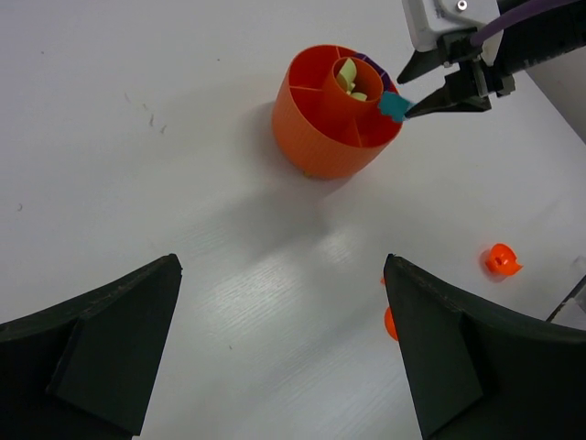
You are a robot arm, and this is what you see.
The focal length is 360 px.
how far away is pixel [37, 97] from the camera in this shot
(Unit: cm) Roughly 39.1 cm
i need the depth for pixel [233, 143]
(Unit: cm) Roughly 45.0 cm
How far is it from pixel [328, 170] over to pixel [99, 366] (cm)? Roughly 36.3 cm
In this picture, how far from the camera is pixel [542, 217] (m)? Roughly 0.588 m
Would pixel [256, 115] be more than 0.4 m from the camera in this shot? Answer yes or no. Yes
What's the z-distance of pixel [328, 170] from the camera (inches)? Roughly 16.9 in
